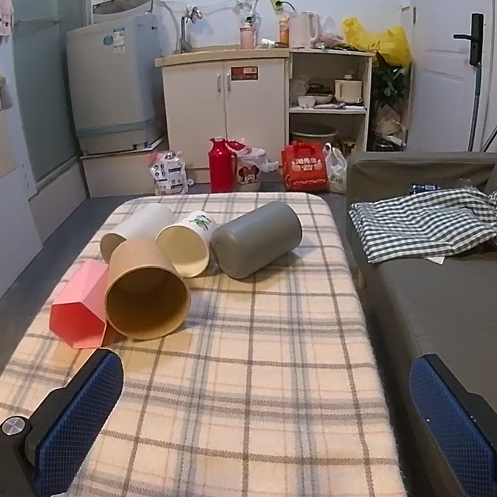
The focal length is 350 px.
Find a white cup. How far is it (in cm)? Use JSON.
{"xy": [185, 240], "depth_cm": 41.6}
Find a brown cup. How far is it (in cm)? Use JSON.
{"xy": [148, 301], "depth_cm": 39.2}
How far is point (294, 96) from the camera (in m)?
1.929
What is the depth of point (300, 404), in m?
0.279
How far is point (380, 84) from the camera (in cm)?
184.1
